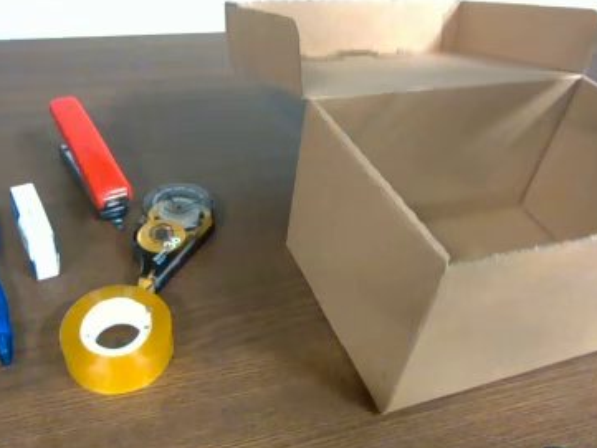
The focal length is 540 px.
> Could you tell me whether the yellow tape roll located at (x=114, y=367) would fit into a gap 40 millimeters wide? Write 1 for yes and 0 for no.
0
